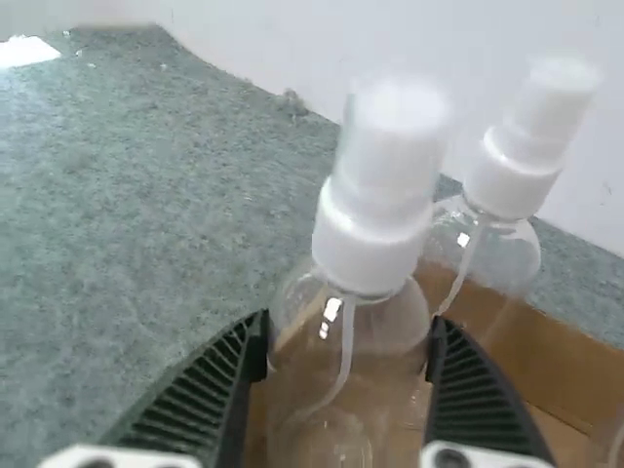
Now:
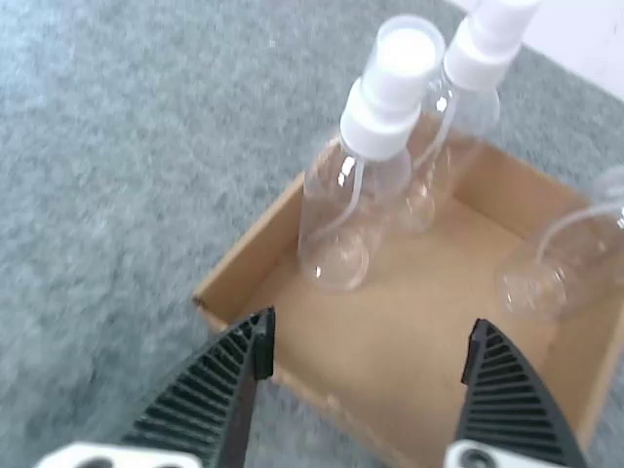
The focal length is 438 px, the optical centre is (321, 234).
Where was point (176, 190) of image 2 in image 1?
[108, 361]
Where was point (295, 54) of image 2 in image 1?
[273, 208]
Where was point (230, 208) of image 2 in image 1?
hidden
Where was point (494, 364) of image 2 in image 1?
on the gripper
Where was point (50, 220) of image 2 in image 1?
out of view
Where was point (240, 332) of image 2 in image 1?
on the gripper
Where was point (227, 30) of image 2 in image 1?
[201, 186]
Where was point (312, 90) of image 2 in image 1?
[291, 243]
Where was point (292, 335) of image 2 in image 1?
out of view
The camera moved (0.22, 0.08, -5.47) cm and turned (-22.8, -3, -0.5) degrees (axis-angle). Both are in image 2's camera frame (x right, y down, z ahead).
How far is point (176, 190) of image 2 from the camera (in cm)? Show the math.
Match in image 1: (108, 361)
Lens distortion: small
Without the rotation = (108, 361) rotated by (22.8, 3, 0.5) degrees = (142, 181)
Parallax in x = 142 - 176 = -34 px
Pixels from centre = 142 - 321 = -179 px
Depth = (focal length * move right - pixels from centre * move ahead) / parallax = (438 * 0.22 - (-179) * (-5.47)) / (-34) = (96.36 - 979.13) / (-34) = -882.77 / (-34) = 26.0 cm
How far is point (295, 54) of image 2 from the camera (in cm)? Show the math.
Match in image 1: (273, 208)
Lens distortion: small
Without the rotation = (273, 208) rotated by (22.8, 3, 0.5) degrees = (293, 19)
Parallax in y = 19 - 54 = -35 px
Pixels from centre = 19 - 234 = -215 px
Depth = (focal length * move down - pixels from centre * move ahead) / parallax = (438 * 0.08 - (-215) * (-5.47)) / (-35) = (35.04 - 1176.05) / (-35) = -1141.01 / (-35) = 32.6 cm
